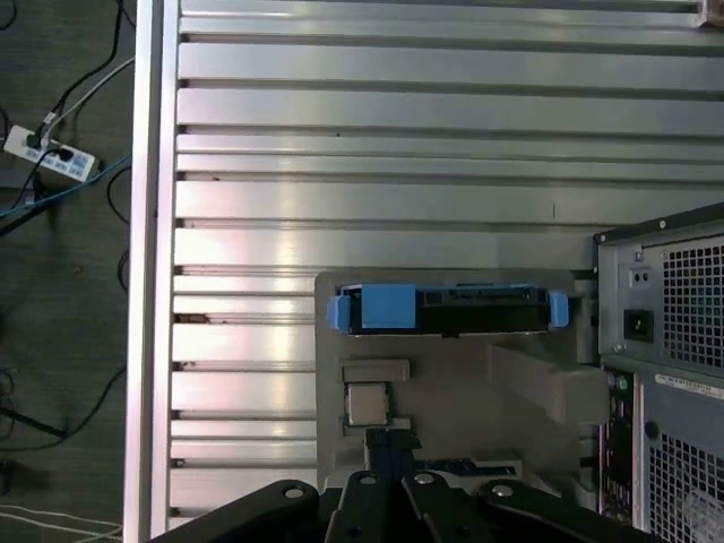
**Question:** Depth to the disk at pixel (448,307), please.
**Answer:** ~22.3 centimeters.

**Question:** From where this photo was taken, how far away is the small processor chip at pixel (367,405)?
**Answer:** ~35.6 centimeters.

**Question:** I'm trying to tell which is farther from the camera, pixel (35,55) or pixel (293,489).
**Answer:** Pixel (35,55).

